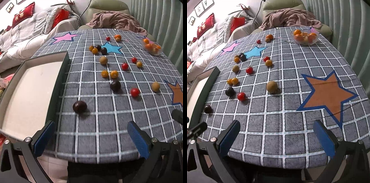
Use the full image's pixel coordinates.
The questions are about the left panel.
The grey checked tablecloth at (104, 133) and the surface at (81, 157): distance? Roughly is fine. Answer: About 6 cm
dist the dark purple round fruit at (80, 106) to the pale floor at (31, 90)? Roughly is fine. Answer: About 17 cm
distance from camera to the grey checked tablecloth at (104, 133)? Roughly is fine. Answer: About 15 cm
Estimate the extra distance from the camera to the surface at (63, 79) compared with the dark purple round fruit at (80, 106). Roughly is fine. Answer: About 7 cm
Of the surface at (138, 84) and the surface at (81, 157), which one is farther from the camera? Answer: The surface at (138, 84)
